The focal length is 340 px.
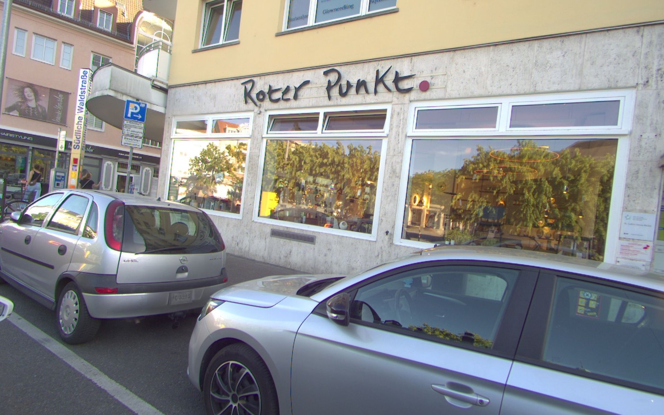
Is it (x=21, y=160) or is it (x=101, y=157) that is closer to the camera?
(x=101, y=157)

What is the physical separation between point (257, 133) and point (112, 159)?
21099 millimetres

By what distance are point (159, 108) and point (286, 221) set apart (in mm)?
5583

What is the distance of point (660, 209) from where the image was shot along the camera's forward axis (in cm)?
455

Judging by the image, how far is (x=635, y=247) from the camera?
4681 millimetres

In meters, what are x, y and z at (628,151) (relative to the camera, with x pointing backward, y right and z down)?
(-4.81, 4.15, -0.88)

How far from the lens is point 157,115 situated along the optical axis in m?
10.5

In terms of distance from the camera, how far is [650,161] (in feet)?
15.2

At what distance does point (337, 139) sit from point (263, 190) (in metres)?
2.29

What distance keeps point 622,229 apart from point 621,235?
0.26ft

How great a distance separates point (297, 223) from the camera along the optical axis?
24.8ft

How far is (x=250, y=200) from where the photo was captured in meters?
8.32

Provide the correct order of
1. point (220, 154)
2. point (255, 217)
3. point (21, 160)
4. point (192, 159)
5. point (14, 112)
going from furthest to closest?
point (21, 160)
point (14, 112)
point (220, 154)
point (192, 159)
point (255, 217)

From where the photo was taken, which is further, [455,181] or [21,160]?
[21,160]

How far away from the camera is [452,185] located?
11181 millimetres

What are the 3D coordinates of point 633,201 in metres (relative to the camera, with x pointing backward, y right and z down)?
(-4.69, 4.12, -0.20)

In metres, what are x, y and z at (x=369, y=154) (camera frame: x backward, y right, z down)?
(-11.63, 1.23, -2.04)

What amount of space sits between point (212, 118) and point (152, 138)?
7.99 meters

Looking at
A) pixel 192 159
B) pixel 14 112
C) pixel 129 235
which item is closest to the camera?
pixel 129 235

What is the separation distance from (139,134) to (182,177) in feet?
8.95

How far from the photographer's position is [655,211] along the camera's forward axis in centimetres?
457

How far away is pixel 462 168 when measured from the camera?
1454 centimetres
